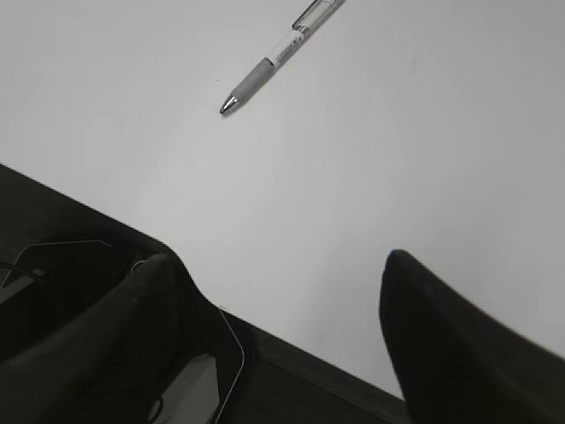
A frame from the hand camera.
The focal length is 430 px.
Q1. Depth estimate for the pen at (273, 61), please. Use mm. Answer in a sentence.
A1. By my estimate, the pen at (273, 61) is 328 mm from the camera.

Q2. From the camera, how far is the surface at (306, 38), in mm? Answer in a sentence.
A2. In this image, the depth of the surface at (306, 38) is roughly 336 mm.

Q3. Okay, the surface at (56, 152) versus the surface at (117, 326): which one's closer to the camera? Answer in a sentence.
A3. Between the surface at (56, 152) and the surface at (117, 326), the one more in the foreground is the surface at (117, 326).

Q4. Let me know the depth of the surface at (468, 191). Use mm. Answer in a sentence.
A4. The distance from the camera to the surface at (468, 191) is 325 mm.

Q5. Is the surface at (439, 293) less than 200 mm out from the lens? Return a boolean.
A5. true

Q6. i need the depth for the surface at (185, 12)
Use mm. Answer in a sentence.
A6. By my estimate, the surface at (185, 12) is 339 mm from the camera.

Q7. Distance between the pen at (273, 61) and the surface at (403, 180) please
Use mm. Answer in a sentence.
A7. The distance from the pen at (273, 61) to the surface at (403, 180) is 133 mm.

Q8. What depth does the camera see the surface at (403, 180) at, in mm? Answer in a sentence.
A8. Measured from the camera, the surface at (403, 180) is 326 mm away.

